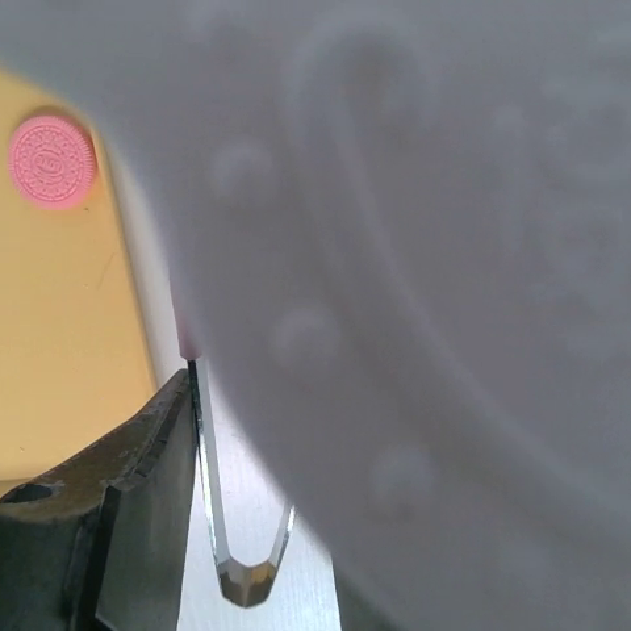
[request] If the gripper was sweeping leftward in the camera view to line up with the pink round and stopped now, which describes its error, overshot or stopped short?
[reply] stopped short
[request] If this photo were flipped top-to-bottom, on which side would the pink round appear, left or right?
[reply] left
